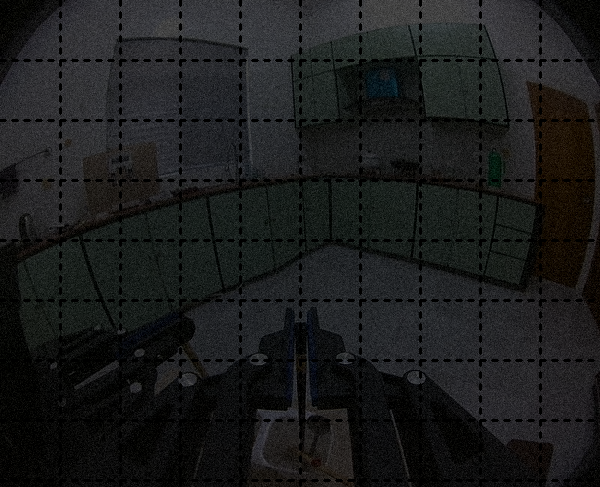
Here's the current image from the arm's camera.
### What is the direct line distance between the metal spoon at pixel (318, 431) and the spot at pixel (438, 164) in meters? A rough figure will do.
2.51m

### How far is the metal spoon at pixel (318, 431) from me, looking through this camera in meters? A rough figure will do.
0.20m

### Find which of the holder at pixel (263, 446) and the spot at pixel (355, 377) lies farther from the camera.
the holder at pixel (263, 446)

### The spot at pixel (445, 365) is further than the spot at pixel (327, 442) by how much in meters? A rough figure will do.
0.70m

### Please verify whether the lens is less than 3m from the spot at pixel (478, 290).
yep

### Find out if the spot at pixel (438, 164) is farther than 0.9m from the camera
yep

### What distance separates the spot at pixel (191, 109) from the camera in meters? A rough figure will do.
1.56m

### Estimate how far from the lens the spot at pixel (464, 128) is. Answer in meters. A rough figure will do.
1.54m

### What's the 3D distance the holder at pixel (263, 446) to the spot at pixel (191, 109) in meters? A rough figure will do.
2.23m

